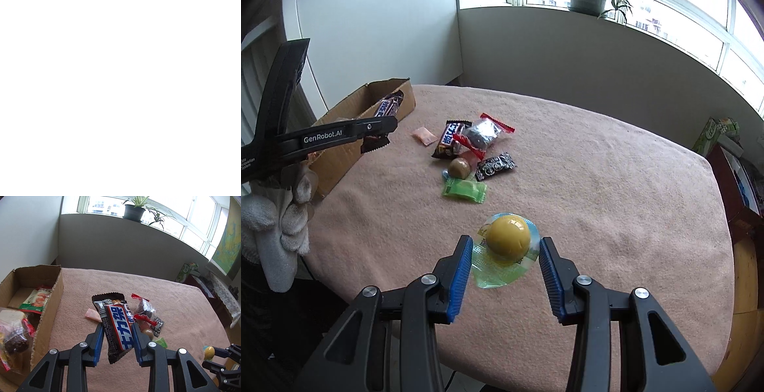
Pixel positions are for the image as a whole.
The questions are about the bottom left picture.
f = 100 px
- Less than 4.7 centimetres between the lens and the brown chocolate bar @ (117, 326)?
- no
- The open cardboard box @ (53, 304) vs the surface at (170, 237), which is nearer the lens?
- the open cardboard box @ (53, 304)
- I'm checking: the pink tablecloth @ (177, 304) further than 60 centimetres from the camera?
- no
- I'd like to know the distance between the brown chocolate bar @ (117, 326) and the pink tablecloth @ (177, 304).
- about 27.9 centimetres
- distance camera the surface at (167, 326)
- about 22.3 centimetres
- Give me the direct distance from the open cardboard box @ (53, 304) to the surface at (167, 326).
- about 24.9 centimetres
